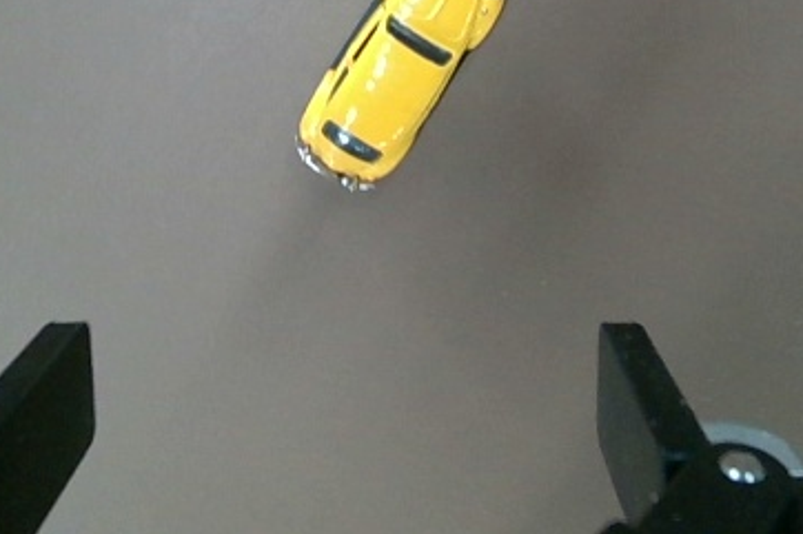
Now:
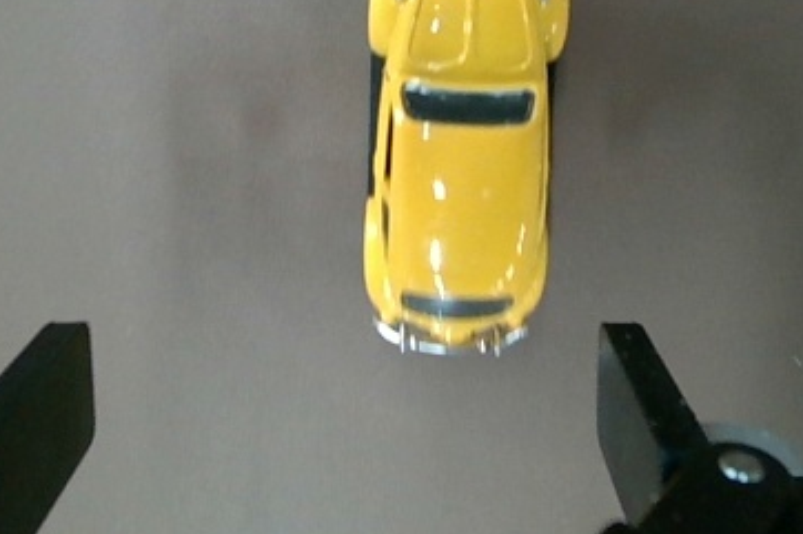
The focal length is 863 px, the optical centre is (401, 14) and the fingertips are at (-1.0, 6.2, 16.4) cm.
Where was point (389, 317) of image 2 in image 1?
[305, 135]
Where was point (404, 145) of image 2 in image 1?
[374, 45]
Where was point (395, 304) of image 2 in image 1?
[316, 127]
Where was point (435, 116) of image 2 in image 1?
[398, 38]
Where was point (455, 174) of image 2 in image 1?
[390, 74]
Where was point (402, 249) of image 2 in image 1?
[339, 102]
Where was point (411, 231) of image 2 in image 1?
[349, 94]
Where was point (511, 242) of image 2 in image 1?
[396, 126]
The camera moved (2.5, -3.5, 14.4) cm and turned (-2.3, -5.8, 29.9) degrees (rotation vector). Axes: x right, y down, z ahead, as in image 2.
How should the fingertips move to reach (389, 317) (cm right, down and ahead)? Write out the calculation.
In image 1: (305, 135)
Lens distortion: small
With the camera's turn undone = (305, 135) rotated by (2.3, 5.8, -29.9) degrees = (453, 110)
Shift in y = 110 - 317 = -207 px
Pixels from centre = 110 - 14 = 96 px
Depth = (focal length * move down - pixels from centre * move ahead) / shift = (863 * (-3.5) - 96 * 14.4) / (-207) = (-3020.5 - 1382.4) / (-207) = -4402.9 / (-207) = 21.3 cm
Right of the camera = (x - centre x) * depth / focal length = (389 - 401) * 21.3 / 863 = -0.3 cm
Down from the camera = (y - centre y) * depth / focal length = (317 - 14) * 21.3 / 863 = 7.5 cm
From the fingertips = (right, down, depth) - fingertips = (-0.3, 7.5, 21.3) - (-1.0, 6.2, 16.4) = (0.7, 1.3, 4.9) cm
Between the fingers? no
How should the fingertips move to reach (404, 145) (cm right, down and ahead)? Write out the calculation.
In image 1: (374, 45)
Lens distortion: small
With the camera's turn undone = (374, 45) rotated by (2.3, 5.8, -29.9) degrees = (468, -1)
Shift in y = -1 - 145 = -146 px
Pixels from centre = -1 - 14 = -15 px
Depth = (focal length * move down - pixels from centre * move ahead) / shift = (863 * (-3.5) - (-15) * 14.4) / (-146) = (-3020.5 - (-216)) / (-146) = -2804.5 / (-146) = 19.2 cm
Right of the camera = (x - centre x) * depth / focal length = (404 - 401) * 19.2 / 863 = 0.1 cm
Down from the camera = (y - centre y) * depth / focal length = (145 - 14) * 19.2 / 863 = 2.9 cm
From the fingertips = (right, down, depth) - fingertips = (0.1, 2.9, 19.2) - (-1.0, 6.2, 16.4) = (1.1, -3.3, 2.8) cm
Between the fingers? no
